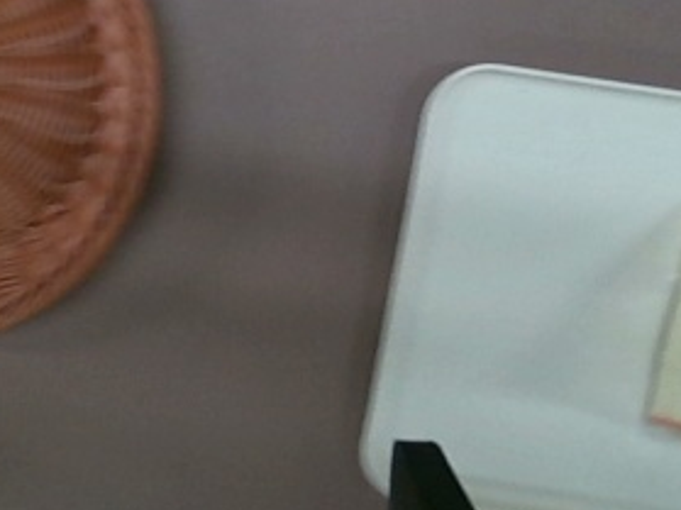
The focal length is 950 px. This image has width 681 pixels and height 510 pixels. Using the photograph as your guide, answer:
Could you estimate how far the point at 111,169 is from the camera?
0.494 meters

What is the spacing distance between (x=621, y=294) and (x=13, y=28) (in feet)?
1.240

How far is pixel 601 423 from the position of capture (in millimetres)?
599

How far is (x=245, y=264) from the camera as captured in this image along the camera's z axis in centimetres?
56.4

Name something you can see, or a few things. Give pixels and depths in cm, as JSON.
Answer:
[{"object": "cream tray", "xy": [550, 281], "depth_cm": 57.2}]

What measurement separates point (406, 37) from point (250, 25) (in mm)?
87

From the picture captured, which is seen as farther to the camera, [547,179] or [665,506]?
[665,506]

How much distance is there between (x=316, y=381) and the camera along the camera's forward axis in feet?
1.925

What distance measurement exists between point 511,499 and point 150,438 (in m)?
0.221

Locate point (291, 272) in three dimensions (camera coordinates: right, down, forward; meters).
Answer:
(-0.030, 0.009, 0.566)

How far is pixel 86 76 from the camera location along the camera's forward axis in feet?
1.681

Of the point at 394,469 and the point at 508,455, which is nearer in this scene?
the point at 394,469

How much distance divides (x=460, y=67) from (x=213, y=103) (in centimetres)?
14.0

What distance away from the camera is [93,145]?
0.516 metres

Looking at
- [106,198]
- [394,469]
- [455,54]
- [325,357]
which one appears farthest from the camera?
[325,357]

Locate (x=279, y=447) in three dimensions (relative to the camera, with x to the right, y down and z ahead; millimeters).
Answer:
(-40, 117, 598)

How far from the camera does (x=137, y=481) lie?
0.600 metres

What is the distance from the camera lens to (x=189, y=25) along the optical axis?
52.2cm
